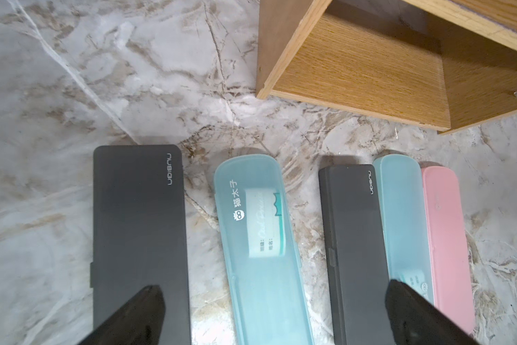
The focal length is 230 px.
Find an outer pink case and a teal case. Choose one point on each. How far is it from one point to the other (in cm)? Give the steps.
Outer pink case: at (447, 242), depth ≈ 33.1 cm
Teal case: at (262, 255), depth ≈ 23.3 cm
Difference in the image plane ≈ 26.2 cm
Depth difference = 33.1 − 23.3 = 9.8 cm
Straight-line distance = √(difference in the image plane² + depth difference²) = √(26.2² + 9.8²) = 28.0 cm
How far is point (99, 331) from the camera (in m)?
0.069
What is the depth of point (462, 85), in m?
0.346
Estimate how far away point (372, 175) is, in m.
0.287
